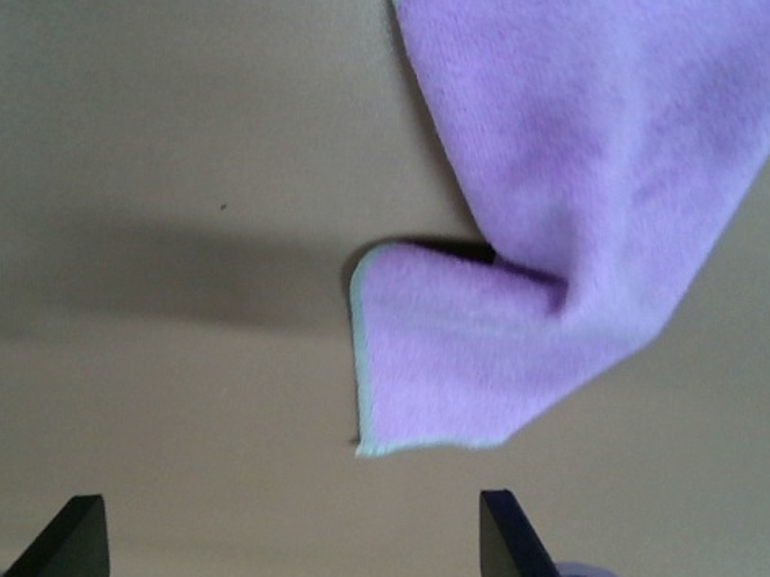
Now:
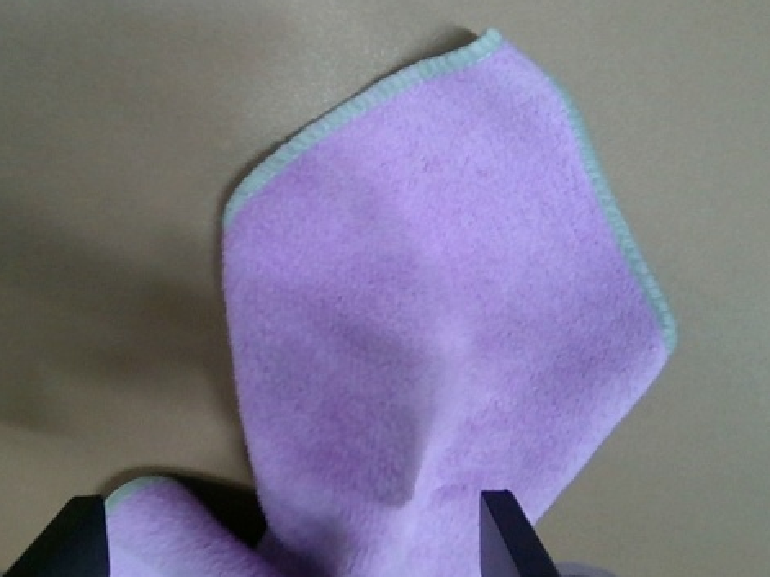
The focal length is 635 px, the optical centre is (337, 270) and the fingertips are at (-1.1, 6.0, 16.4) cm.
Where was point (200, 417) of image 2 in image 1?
[415, 185]
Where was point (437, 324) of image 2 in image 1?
[606, 29]
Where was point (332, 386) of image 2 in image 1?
[527, 102]
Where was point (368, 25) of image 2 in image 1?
out of view
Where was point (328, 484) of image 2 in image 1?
[544, 180]
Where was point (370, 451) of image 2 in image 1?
[576, 142]
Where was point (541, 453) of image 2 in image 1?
[732, 134]
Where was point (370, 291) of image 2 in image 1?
[539, 13]
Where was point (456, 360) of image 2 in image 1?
[630, 65]
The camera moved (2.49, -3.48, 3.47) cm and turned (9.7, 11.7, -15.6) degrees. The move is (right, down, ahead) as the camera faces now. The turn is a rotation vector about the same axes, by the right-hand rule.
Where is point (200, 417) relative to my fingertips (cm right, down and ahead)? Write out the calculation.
Same point in image 1: (415, 185)
Lens distortion: small
With the camera's turn undone = (415, 185) rotated by (-9.7, -11.7, 15.6) degrees = (291, 299)
Parallax in y = 299 − 417 = -118 px
Pixels from centre = 299 − 270 = 29 px
Depth = (focal length × move down − pixels from centre × move ahead) / parallax = (635 × (-3.48) − 29 × 3.47) / (-118) = (-2209.8 − 100.63) / (-118) = -2310.43 / (-118) = 19.6 cm
Right of the camera = (x − centre x) × depth / focal length = (200 − 337) × 19.6 / 635 = -4.2 cm
Down from the camera = (y − centre y) × depth / focal length = (417 − 270) × 19.6 / 635 = 4.5 cm
Offset = (right, down, depth) − fingertips = (-4.2, 4.5, 19.6) − (-1.1, 6.0, 16.4) = (-3.1, -1.5, 3.2) cm
Would closing now pinch that exact spot? no
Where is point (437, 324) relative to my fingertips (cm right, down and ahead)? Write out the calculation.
Same point in image 1: (606, 29)
Lens distortion: small
With the camera's turn undone = (606, 29) rotated by (-9.7, -11.7, 15.6) degrees = (492, 211)
Parallax in y = 211 − 324 = -113 px
Pixels from centre = 211 − 270 = -59 px
Depth = (focal length × move down − pixels from centre × move ahead) / parallax = (635 × (-3.48) − (-59) × 3.47) / (-113) = (-2209.8 − (-204.73)) / (-113) = -2005.07 / (-113) = 17.7 cm
Right of the camera = (x − centre x) × depth / focal length = (437 − 337) × 17.7 / 635 = 2.8 cm
Down from the camera = (y − centre y) × depth / focal length = (324 − 270) × 17.7 / 635 = 1.5 cm
Offset = (right, down, depth) − fingertips = (2.8, 1.5, 17.7) − (-1.1, 6.0, 16.4) = (3.9, -4.5, 1.3) cm
Would closing now pinch that exact spot? no
